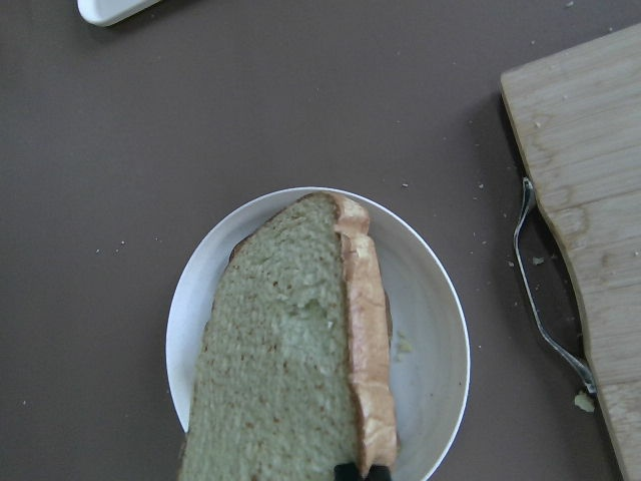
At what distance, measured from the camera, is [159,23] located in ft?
1.297

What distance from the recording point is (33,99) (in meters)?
0.450

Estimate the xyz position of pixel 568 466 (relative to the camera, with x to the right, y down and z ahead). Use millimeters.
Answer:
(131, 121, 245)

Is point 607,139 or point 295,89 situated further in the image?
point 295,89

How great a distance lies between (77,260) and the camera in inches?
15.85

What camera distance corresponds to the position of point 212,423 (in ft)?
0.556

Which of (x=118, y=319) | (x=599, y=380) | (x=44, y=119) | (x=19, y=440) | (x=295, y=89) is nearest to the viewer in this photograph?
(x=599, y=380)

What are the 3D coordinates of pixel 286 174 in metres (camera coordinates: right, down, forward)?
(-0.025, -0.046, 0.330)

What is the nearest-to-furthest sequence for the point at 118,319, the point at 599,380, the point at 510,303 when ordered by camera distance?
1. the point at 599,380
2. the point at 510,303
3. the point at 118,319

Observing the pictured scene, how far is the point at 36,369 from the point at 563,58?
18.34 inches

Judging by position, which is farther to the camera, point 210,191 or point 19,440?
point 19,440

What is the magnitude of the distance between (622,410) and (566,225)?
94 mm

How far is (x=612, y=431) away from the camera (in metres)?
0.227

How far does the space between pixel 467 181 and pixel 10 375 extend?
1.403ft

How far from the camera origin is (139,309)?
0.370 metres

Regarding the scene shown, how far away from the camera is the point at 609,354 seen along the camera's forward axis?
22.8 cm

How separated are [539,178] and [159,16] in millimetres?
335

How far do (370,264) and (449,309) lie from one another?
0.387ft

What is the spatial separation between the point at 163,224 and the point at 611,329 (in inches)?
12.16

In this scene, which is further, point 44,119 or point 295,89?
point 44,119

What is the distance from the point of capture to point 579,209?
0.239 metres

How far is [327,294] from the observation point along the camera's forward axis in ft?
0.516

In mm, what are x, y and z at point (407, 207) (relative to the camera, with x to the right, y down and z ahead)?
(54, -20, 294)
